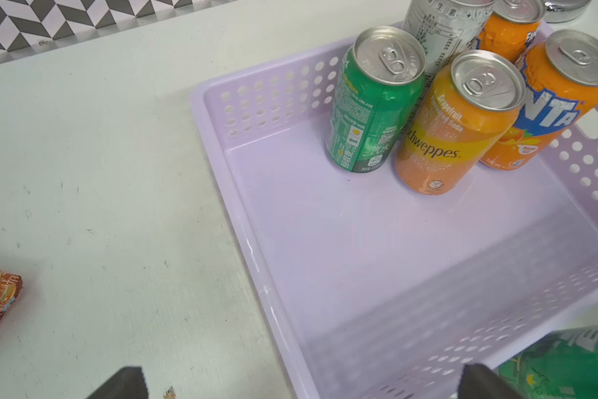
<question>Tell me whether the green can at pixel (x=380, y=83) is left or right of the end effector.</question>
<answer>right</answer>
<question>How far do the fingertips need to slide left or right to match up with the lavender basket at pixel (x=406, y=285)? Round it.</question>
<answer>right by 10cm</answer>
<question>How far off is the green can at pixel (x=380, y=83) from whoever took this picture? Round it.</question>
<answer>approximately 24cm</answer>
<question>how much further does the gripper need to advance to be level with the lavender basket
Round it.</question>
<answer>approximately 16cm</answer>
